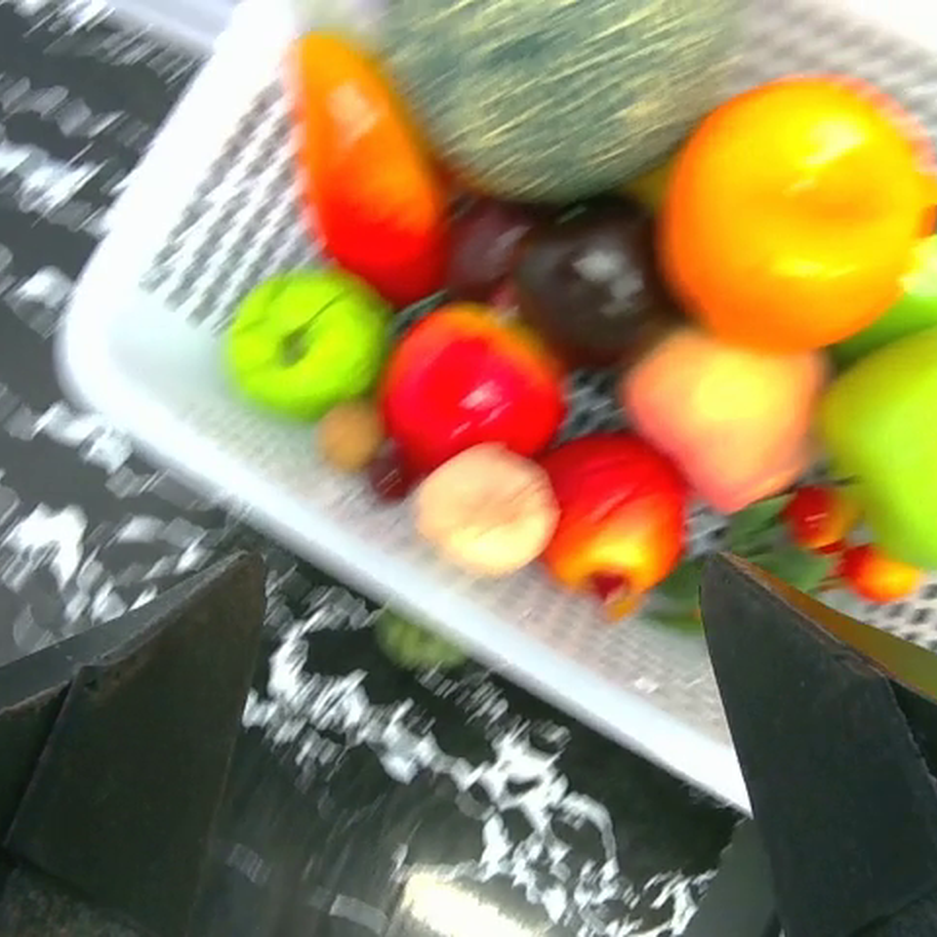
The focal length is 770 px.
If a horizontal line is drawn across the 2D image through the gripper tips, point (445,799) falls below it.
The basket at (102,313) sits 8.0 in from the gripper's fingertips.
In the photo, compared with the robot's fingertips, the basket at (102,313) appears higher.
